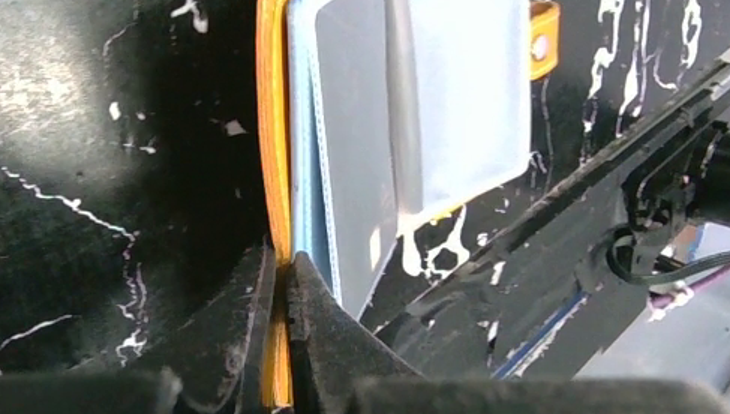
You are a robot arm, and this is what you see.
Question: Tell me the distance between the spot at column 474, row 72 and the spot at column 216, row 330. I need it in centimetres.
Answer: I'd say 14.2 centimetres.

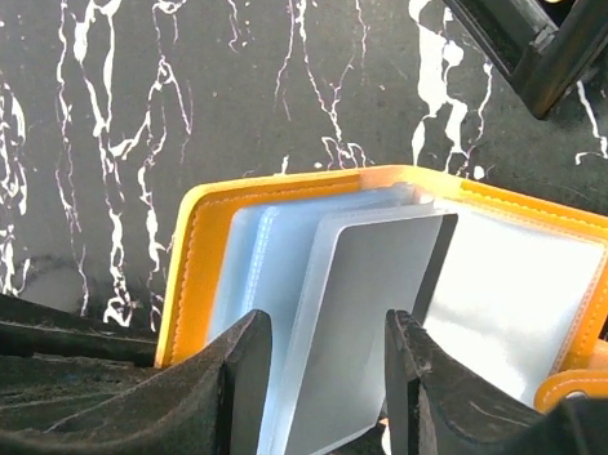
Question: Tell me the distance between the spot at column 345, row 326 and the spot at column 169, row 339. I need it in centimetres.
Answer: I'd say 5.3 centimetres.

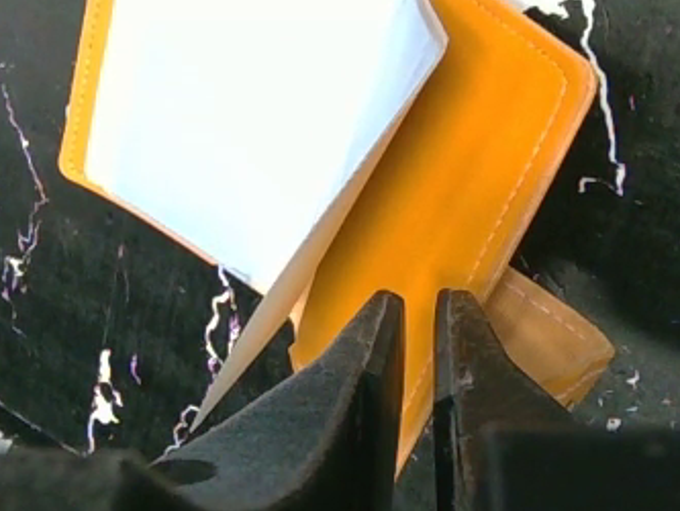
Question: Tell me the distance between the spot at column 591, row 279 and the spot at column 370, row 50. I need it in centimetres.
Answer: I'd say 7.2 centimetres.

